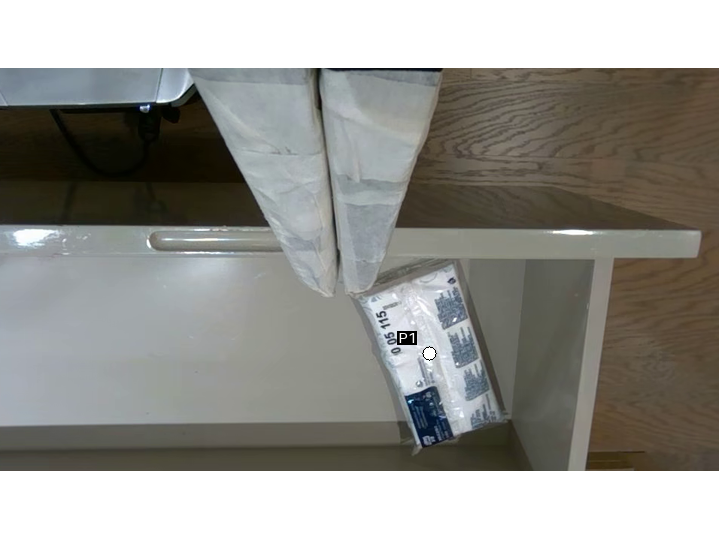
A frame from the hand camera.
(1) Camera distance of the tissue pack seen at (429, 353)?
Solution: Around 507mm
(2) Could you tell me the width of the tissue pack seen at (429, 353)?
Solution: Around 105mm
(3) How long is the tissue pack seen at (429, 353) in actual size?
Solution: Around 195mm
